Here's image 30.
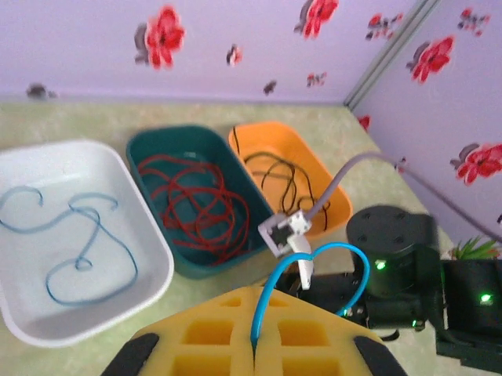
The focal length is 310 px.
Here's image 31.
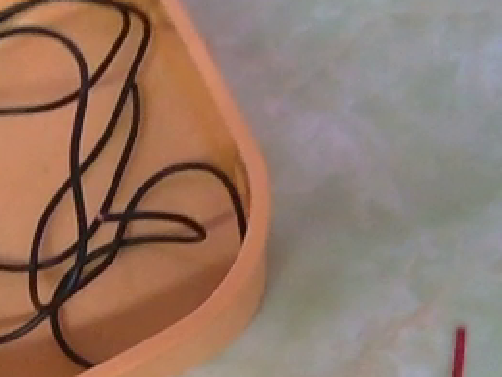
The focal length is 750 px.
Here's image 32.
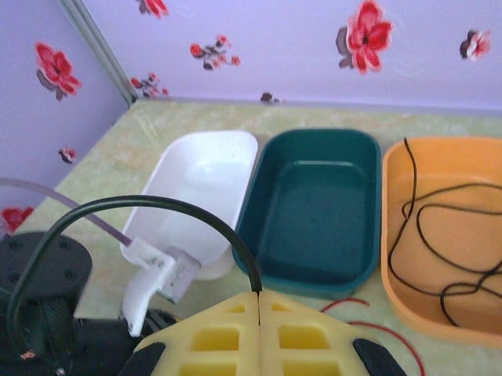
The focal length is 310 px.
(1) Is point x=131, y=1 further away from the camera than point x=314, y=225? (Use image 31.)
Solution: yes
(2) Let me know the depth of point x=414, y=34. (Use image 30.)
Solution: about 771 millimeters
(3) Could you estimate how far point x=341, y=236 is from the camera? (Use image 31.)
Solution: about 294 millimeters
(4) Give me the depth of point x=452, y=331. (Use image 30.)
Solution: about 246 millimeters
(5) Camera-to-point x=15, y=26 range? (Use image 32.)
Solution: about 587 millimeters
